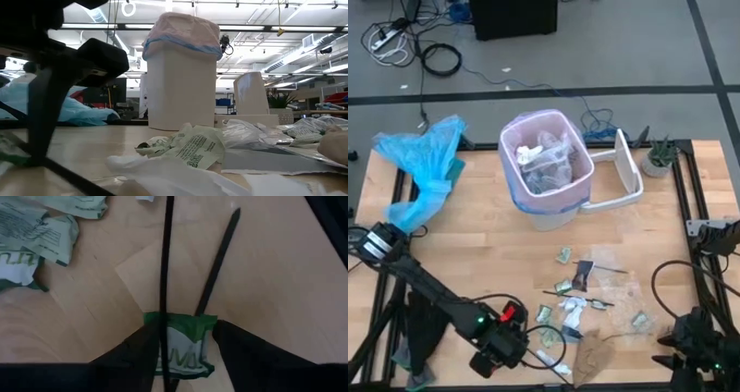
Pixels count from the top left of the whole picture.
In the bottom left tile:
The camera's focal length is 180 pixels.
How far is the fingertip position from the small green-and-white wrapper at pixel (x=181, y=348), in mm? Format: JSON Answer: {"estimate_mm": 19}
